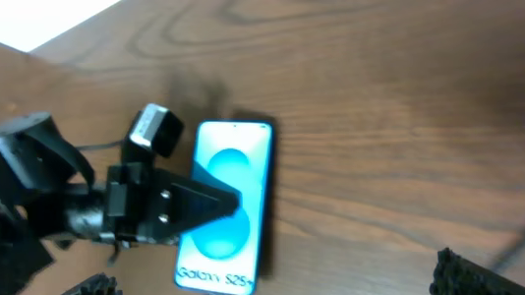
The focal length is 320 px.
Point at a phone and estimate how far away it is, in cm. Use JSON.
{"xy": [219, 246], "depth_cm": 29.8}
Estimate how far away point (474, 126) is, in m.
0.211
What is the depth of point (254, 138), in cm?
30.4
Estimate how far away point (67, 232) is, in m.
0.282
